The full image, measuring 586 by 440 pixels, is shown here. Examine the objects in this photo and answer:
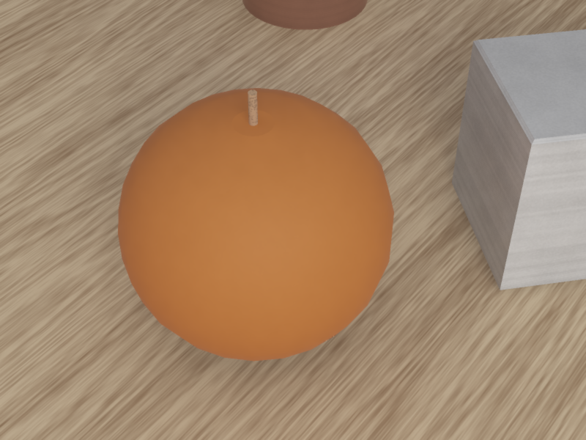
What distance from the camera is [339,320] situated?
10.81 inches

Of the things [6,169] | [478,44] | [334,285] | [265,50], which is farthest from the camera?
[265,50]

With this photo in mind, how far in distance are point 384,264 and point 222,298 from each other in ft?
0.17

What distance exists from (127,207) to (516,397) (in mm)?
129

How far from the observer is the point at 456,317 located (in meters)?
0.32

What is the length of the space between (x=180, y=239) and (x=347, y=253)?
45mm

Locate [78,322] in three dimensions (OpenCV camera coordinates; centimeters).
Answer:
(-6.9, 3.3, 31.4)

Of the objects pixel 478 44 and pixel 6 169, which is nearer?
pixel 478 44

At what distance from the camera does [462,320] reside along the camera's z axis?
31.5 centimetres

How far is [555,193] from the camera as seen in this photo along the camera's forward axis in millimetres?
296

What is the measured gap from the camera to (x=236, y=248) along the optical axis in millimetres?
253

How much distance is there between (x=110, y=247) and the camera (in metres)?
0.34

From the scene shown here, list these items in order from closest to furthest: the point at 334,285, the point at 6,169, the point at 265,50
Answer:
1. the point at 334,285
2. the point at 6,169
3. the point at 265,50

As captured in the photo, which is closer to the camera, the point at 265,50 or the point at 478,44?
the point at 478,44

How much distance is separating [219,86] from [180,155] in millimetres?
150

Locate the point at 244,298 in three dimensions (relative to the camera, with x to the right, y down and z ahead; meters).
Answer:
(-0.013, 0.021, 0.257)

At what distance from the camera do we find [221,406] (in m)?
0.29

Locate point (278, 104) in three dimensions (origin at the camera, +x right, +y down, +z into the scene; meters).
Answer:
(-0.004, -0.033, 0.275)

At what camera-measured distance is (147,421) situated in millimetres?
286

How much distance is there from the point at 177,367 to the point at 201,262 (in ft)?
0.19

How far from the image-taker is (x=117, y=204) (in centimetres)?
35.5

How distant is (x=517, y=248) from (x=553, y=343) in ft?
0.10

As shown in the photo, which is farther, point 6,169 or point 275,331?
point 6,169
